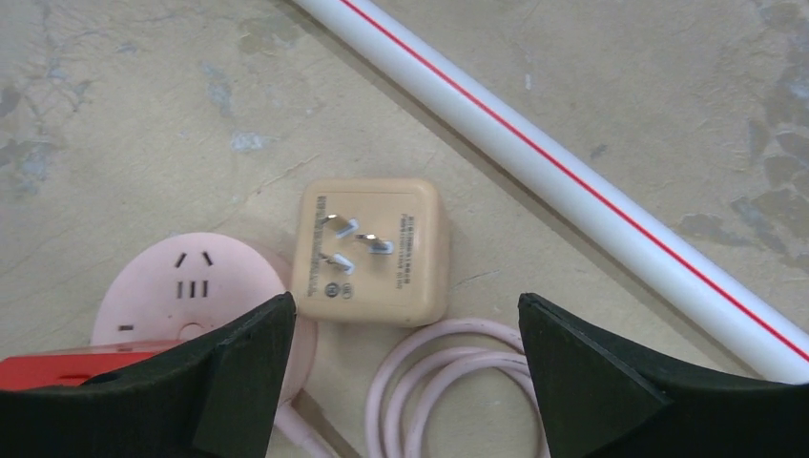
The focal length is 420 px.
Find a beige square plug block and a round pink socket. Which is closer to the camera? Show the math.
Beige square plug block: at (369, 279), depth ≈ 15.4 cm
Round pink socket: at (200, 277), depth ≈ 19.4 cm
Comparison: 15.4 < 19.4
Closer: beige square plug block
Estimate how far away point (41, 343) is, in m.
0.23
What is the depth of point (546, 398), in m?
0.12
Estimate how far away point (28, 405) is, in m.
0.05
